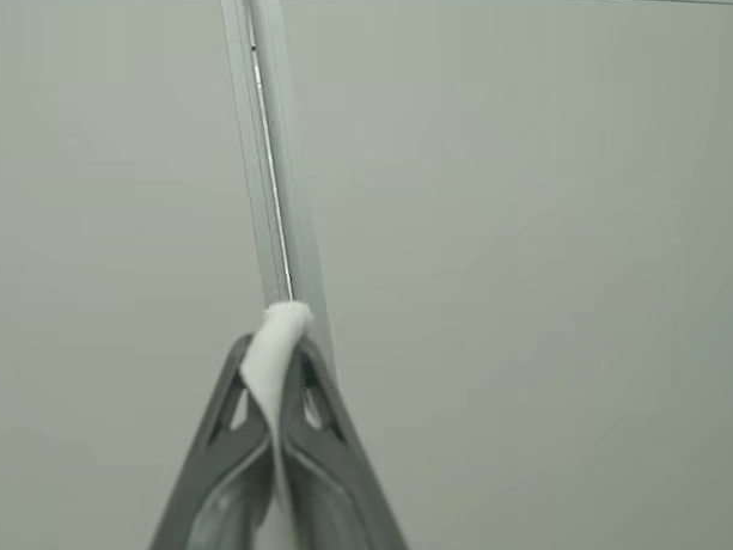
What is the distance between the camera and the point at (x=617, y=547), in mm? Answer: approximately 789 millimeters
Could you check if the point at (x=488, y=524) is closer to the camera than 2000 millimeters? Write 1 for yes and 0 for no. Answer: 1
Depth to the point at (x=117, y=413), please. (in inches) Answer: approximately 22.8 inches
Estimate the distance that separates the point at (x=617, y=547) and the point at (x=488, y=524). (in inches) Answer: approximately 7.8 inches
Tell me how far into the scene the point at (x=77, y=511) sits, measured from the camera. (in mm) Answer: approximately 550 millimeters
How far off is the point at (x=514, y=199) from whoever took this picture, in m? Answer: approximately 0.809 meters
